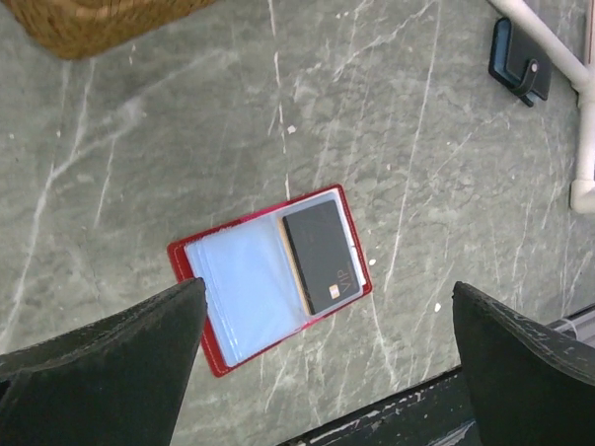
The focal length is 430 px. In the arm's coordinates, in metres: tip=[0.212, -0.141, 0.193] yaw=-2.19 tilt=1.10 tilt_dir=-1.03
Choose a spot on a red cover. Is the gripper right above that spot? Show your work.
Red cover: pixel (179, 260)
Spot straight below the gripper: (170, 277)
Offset right in the image: about 0.003 m
Offset up in the image: about 0.012 m
Image right, in the arm's axes = (cos(yaw), sin(yaw)) = (cos(-2.19), sin(-2.19)) = (-0.580, -0.814)
Image up, in the arm's axes = (-sin(yaw), cos(yaw)) = (0.814, -0.580)
Move = offset right * image right + offset up * image up = 0.003 * (-0.580, -0.814) + 0.012 * (0.814, -0.580) = (0.008, -0.009) m
Goal = tip + move = (0.212, -0.141) + (0.008, -0.009) = (0.220, -0.150) m
Length of the move = sqrt(0.008^2 + (-0.009)^2) = 0.012 m
Lined up (within 0.02 m)? 0.012 < 0.02, so yes
